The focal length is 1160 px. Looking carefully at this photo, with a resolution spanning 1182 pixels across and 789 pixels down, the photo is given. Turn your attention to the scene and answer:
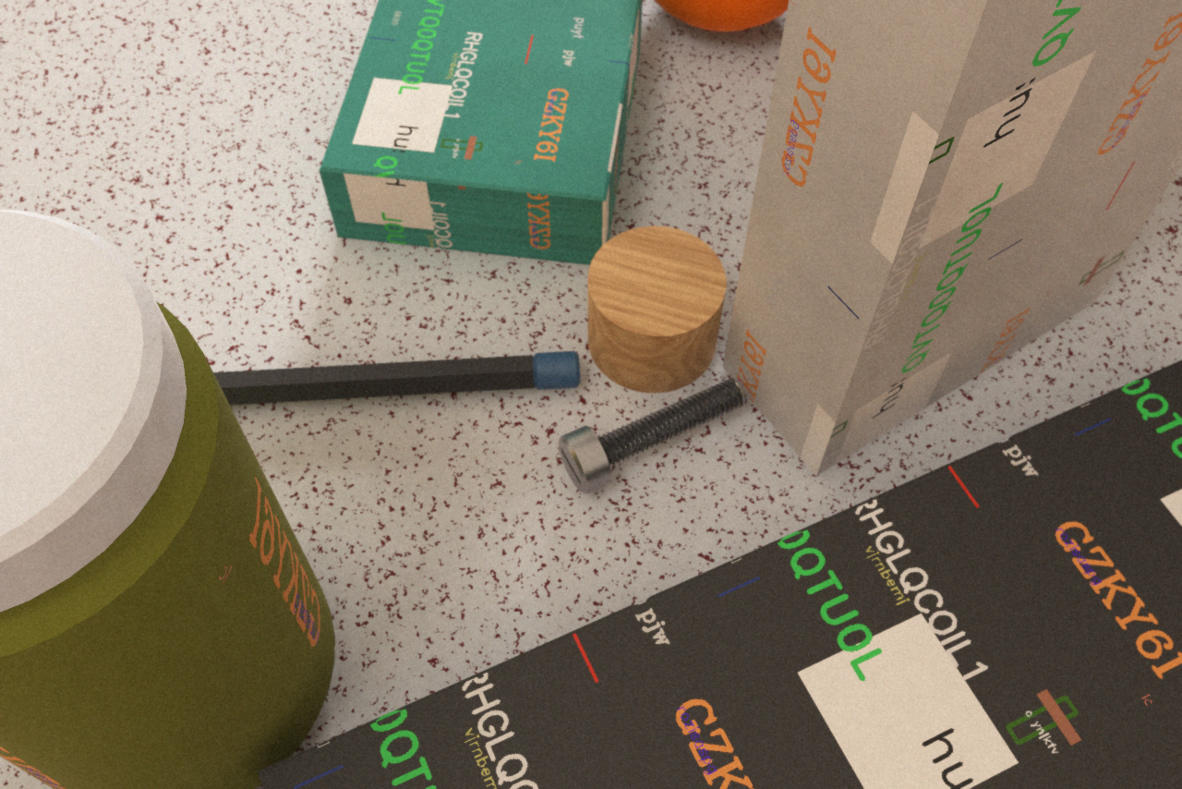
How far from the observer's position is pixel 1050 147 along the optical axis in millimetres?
214

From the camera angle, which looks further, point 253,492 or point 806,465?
point 806,465

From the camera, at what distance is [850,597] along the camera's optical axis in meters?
0.24

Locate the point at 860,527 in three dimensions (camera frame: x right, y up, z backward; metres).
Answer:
(0.057, -0.028, -0.247)

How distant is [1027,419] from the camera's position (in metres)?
0.29

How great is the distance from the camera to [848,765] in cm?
22.1

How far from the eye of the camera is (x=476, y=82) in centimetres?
31.5

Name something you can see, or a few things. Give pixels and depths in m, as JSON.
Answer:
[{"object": "pencil", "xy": [402, 378], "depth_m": 0.288}, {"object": "cylinder", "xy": [654, 309], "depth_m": 0.279}]

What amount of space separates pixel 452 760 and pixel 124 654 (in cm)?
7.3

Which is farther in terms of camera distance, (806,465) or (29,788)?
(806,465)

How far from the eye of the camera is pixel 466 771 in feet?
0.72

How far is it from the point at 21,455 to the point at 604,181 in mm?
178

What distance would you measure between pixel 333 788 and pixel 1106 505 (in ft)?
0.56

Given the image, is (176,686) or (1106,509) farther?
(1106,509)

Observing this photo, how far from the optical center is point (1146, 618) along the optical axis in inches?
9.30

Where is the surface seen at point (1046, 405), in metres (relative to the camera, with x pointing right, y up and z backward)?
(0.116, -0.003, -0.295)

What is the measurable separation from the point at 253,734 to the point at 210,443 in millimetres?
76

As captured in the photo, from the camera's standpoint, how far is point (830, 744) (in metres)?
0.22
